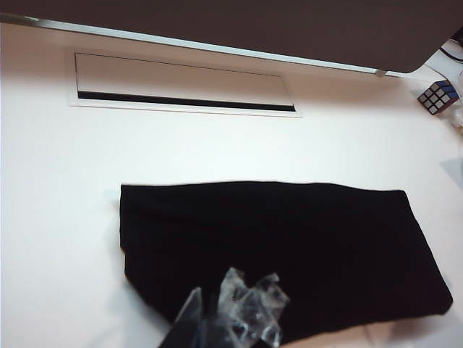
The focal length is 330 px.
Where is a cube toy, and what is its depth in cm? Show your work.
Location: (441, 94)
Edges: (430, 86), (446, 107)
Size in the image = sqrt((446 - 430)**2 + (107 - 86)**2) = 26 px
Physical size ~ 6.2 cm
Distance = focal length * physical size / size in the image = 330 * 6.2 / 26 = 78.7 cm
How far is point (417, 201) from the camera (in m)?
0.62
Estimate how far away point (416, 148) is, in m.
0.71
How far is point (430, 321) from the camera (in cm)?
47.9
